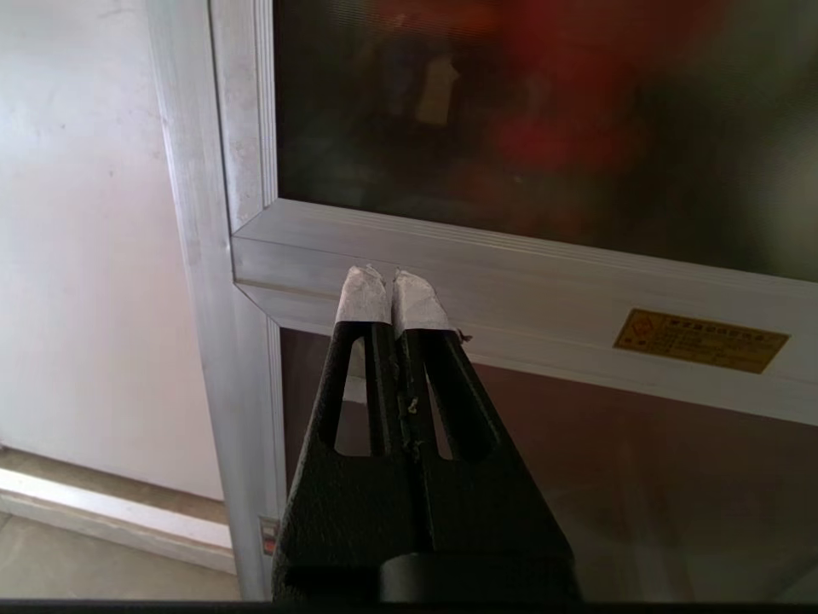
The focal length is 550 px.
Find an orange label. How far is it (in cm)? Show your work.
Location: (701, 338)
Edges: (623, 327), (776, 354)
Span in the image = sqrt((776 - 623)^2 + (354 - 327)^2) = 155 px
Actual span: about 8.7 cm
Distance from the camera = focal length * actual span / span in the image = 550 * 8.7 / 155 = 30.9 cm
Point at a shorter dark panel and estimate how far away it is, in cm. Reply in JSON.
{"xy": [603, 487], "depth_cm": 43.2}
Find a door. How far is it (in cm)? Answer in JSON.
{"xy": [560, 112], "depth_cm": 27.3}
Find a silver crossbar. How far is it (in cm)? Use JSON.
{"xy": [560, 290], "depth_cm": 33.1}
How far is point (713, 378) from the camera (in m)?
0.341
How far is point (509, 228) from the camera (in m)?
0.316
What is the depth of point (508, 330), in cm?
35.7
